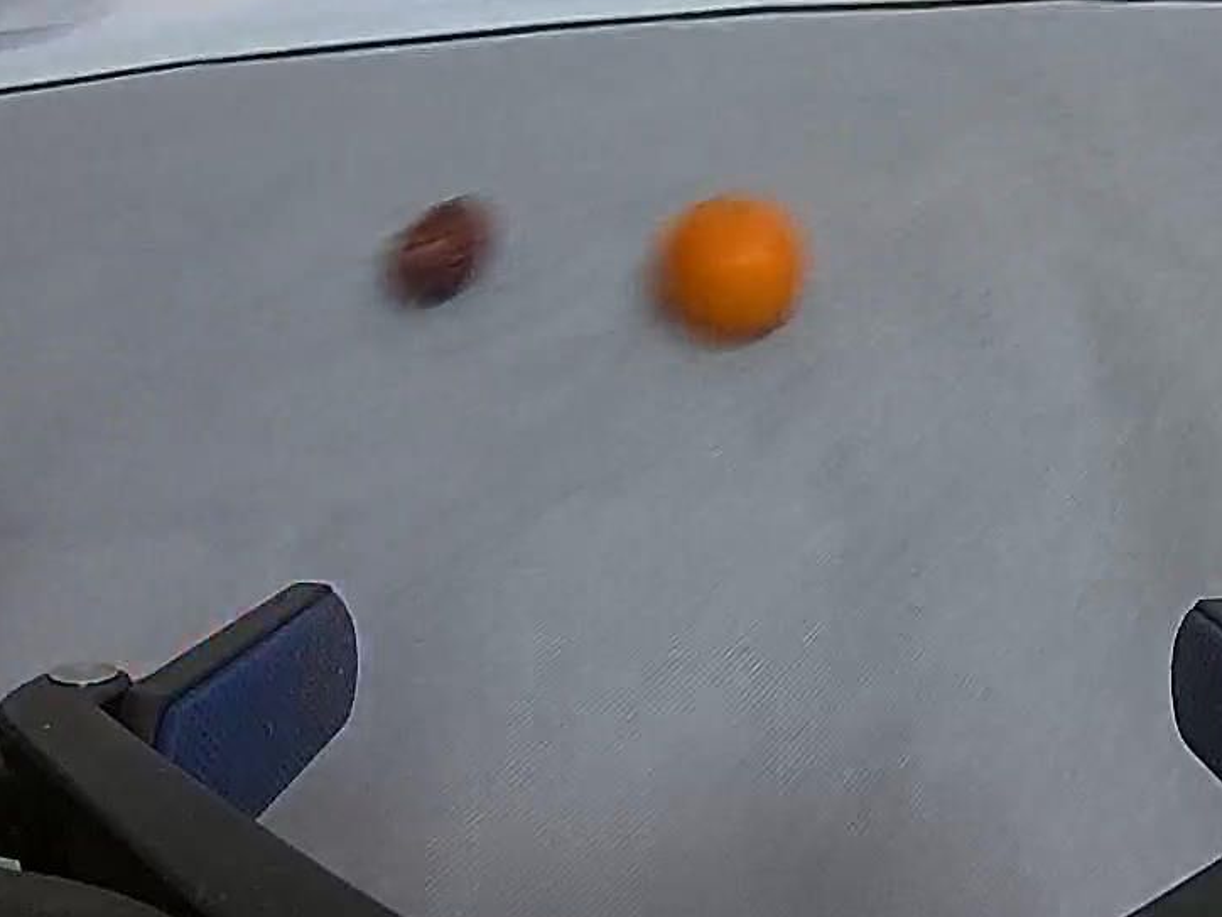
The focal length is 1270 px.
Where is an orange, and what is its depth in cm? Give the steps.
Position in the image: (735, 252)
Opposite edges: (655, 270), (802, 270)
Size in the image = 802 − 655 = 147 px
Actual size ≈ 3.7 cm
Distance from the camera = focal length × actual size ÷ size in the image = 1270 × 3.7 ÷ 147 = 32.0 cm
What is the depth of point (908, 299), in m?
0.335
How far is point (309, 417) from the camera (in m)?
0.302
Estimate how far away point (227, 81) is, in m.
0.412
